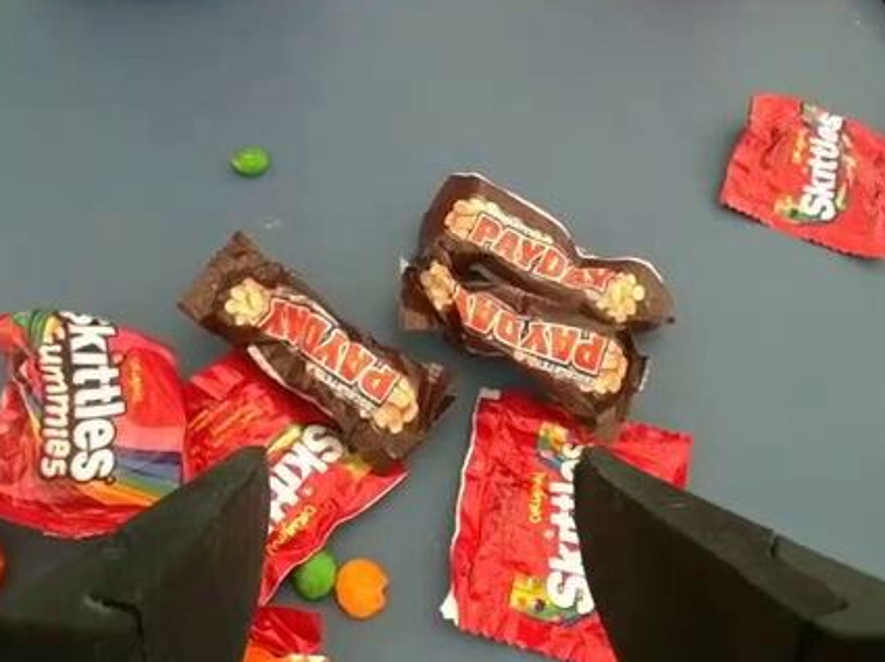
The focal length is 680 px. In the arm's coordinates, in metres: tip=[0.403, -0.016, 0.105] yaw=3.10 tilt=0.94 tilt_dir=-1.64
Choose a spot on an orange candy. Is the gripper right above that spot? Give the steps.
Orange candy: at (363, 579)
Going straight down, the gripper lands at: (385, 618)
Error right in the picture ~ -0.006 m
Error up in the picture ~ 0.011 m
Picture right, in the arm's axes = (cos(yaw), sin(yaw)) = (cos(3.10), sin(3.10)) = (-0.999, 0.042)
Picture up, in the arm's axes = (-sin(yaw), cos(yaw)) = (-0.042, -0.999)
Move = error right * picture right + error up * picture up = -0.006 * (-0.999, 0.042) + 0.011 * (-0.042, -0.999) = (0.006, -0.011) m
New position = tip + move = (0.403, -0.016) + (0.006, -0.011) = (0.409, -0.027) m
Length of the move = sqrt(0.006**2 + (-0.011)**2) = 0.013 m
Lined up (within 0.02 m)? 0.013 < 0.02, so yes
